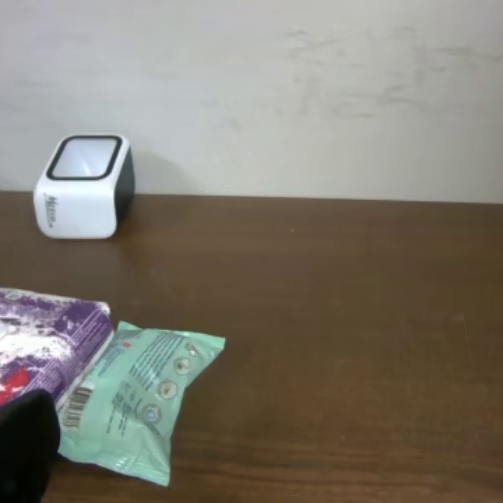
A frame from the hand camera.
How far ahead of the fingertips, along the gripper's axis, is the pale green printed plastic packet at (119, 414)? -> Around 12.1 cm to go.
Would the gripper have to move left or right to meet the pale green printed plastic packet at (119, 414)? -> I'd say left.
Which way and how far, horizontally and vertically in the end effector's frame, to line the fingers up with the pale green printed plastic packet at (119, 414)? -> It's 9.2 cm left and 12.0 cm down.
